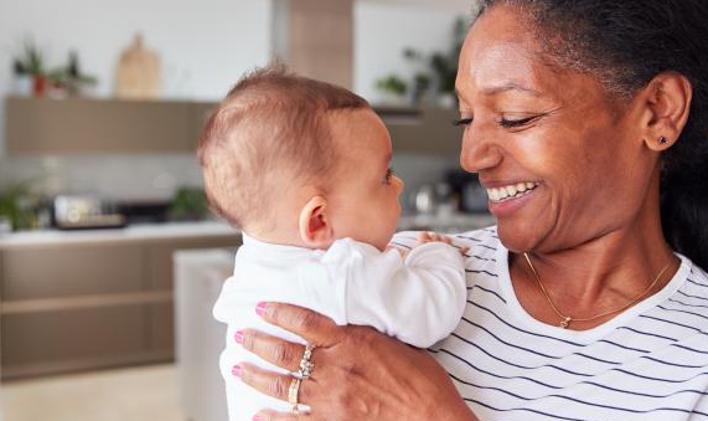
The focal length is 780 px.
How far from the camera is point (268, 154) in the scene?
43.8 inches

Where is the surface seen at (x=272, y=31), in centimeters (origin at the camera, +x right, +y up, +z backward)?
(-57, 124, -541)

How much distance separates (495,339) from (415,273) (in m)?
0.16

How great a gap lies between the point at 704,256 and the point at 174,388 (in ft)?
14.1

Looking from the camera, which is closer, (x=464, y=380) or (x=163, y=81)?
(x=464, y=380)

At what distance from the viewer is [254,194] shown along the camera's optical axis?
113 cm

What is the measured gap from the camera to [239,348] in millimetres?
1167

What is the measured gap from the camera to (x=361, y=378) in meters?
1.06

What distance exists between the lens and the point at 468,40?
1141 mm

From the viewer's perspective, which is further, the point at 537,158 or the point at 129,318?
the point at 129,318

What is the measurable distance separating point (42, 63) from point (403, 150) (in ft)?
9.43

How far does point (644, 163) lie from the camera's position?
3.74 ft

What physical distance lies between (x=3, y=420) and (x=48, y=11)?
9.67 feet

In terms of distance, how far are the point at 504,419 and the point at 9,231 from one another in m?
4.91

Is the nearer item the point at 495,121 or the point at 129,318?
the point at 495,121

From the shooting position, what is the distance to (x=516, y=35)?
108 cm

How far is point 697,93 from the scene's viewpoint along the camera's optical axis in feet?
3.69

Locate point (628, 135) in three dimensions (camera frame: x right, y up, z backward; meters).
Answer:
(0.39, 0.11, -1.10)

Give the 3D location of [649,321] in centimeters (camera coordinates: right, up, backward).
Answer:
(42, -16, -110)

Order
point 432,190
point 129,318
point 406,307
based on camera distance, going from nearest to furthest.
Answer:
point 406,307 < point 129,318 < point 432,190

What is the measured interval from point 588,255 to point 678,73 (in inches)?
11.7

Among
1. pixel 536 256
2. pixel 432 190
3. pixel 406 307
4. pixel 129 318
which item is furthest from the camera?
pixel 432 190

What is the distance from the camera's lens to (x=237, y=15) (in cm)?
644
